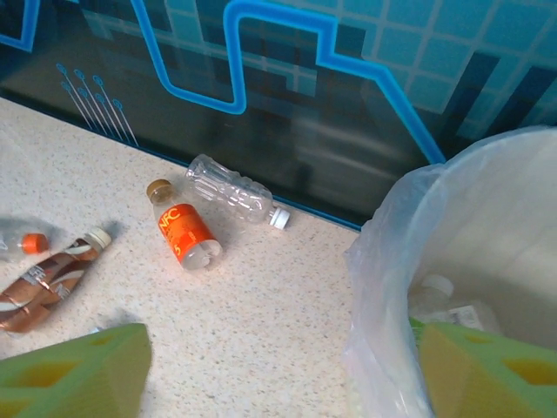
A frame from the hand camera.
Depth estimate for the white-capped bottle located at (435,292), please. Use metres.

I'd estimate 0.396 metres.

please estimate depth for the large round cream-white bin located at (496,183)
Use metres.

It's about 0.242 metres away.

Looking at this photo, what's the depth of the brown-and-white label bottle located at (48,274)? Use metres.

Depth: 0.433 metres.

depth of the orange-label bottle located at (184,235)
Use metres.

Approximately 0.448 metres.

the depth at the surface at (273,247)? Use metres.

That's 0.505 metres.

